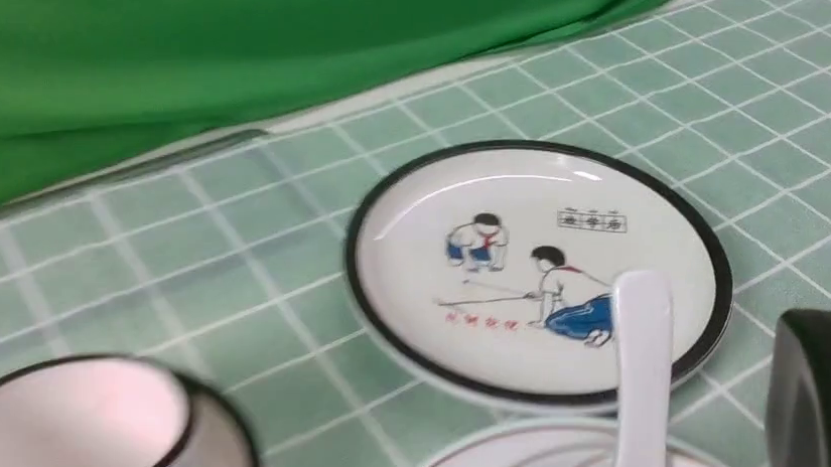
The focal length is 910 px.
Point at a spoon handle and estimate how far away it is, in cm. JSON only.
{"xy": [643, 302], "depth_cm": 26.3}
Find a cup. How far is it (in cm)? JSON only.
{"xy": [79, 428], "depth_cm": 30.3}
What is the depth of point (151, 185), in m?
0.50
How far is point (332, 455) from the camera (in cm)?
37.6
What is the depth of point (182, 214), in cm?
48.3
